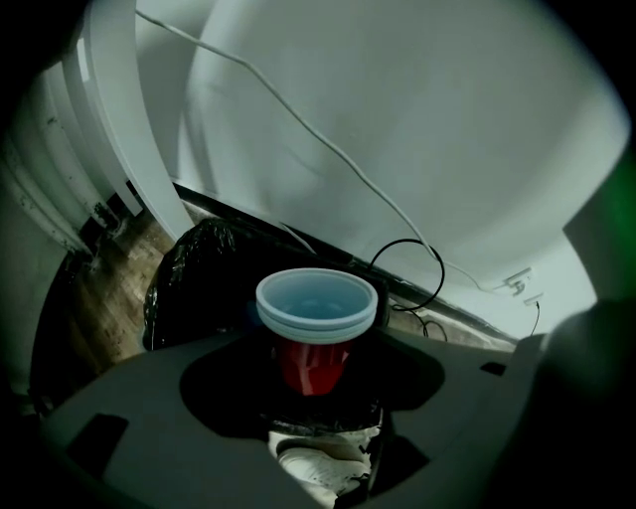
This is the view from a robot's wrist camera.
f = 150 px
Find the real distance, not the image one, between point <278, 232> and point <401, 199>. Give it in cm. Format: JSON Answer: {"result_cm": 33.4}
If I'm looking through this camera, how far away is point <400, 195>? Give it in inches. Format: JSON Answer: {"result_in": 9.5}
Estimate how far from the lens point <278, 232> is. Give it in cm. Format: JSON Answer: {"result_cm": 43.5}
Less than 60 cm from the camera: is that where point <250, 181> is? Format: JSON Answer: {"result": true}
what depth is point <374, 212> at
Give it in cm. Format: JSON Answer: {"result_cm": 29.2}
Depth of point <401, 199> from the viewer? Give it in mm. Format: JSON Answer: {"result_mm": 246}
